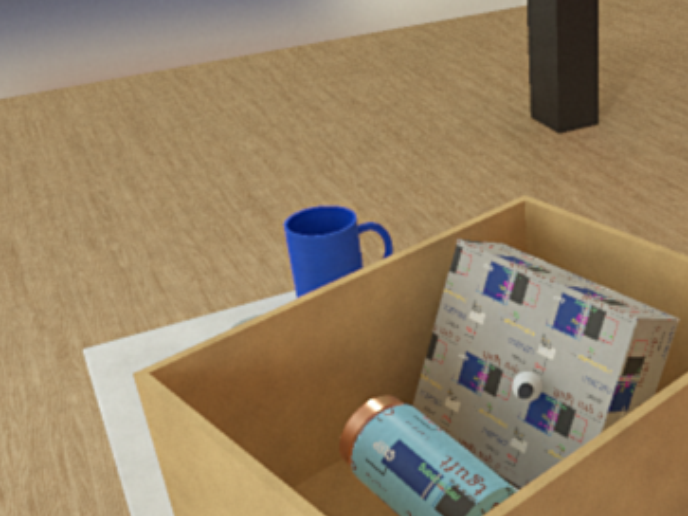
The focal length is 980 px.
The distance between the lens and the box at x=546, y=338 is 757 mm.
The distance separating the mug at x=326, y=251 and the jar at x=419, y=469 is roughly 435 mm.
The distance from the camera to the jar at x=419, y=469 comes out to 669 mm.
